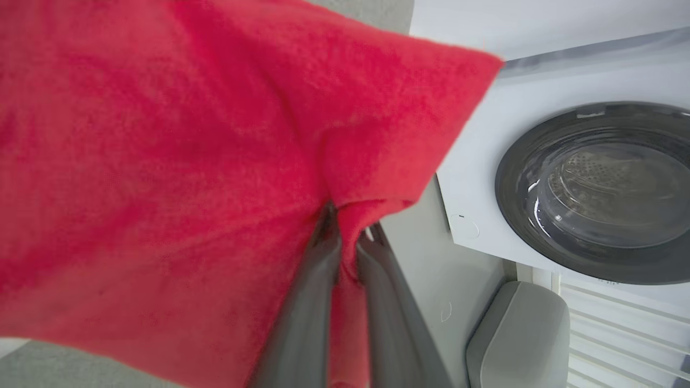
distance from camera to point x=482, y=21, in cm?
Roughly 61.7 centimeters.
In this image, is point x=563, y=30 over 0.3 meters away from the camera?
yes
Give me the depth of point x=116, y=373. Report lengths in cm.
Depth: 13.6 centimeters.
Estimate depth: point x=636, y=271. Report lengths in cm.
About 61.3 centimeters from the camera.
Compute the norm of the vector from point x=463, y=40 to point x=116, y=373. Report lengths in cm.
Just about 86.1 centimeters.
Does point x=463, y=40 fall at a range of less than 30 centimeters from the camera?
no
